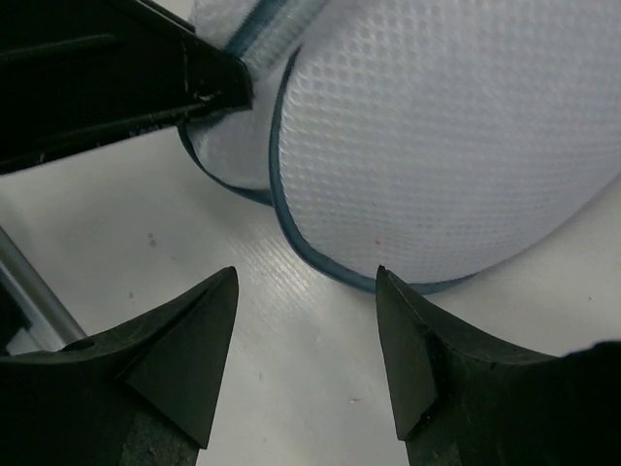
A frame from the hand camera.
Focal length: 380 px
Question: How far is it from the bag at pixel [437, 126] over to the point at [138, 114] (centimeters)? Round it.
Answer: about 9 cm

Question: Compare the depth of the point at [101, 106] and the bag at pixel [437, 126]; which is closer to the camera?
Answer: the point at [101, 106]

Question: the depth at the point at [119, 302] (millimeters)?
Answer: about 259 mm

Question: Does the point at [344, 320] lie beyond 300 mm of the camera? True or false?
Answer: false

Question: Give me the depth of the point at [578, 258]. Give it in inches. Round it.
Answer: about 8 in

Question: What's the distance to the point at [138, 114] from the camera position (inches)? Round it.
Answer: about 4 in

